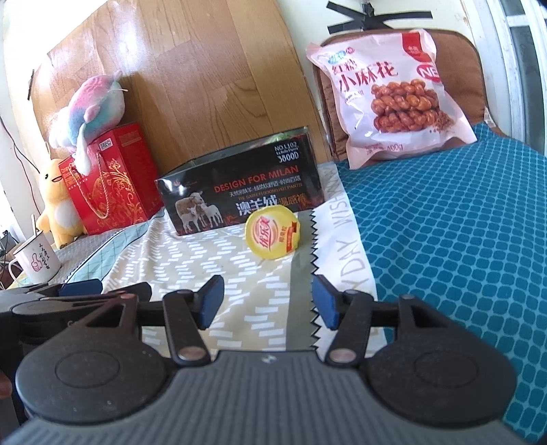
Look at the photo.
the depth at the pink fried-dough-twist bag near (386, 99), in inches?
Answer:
12.0 inches
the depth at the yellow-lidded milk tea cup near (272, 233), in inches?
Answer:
8.7 inches
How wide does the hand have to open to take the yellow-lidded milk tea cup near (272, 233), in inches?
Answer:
2.0 inches
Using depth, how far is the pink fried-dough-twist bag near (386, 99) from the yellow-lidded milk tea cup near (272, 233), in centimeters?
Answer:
26.1 centimeters
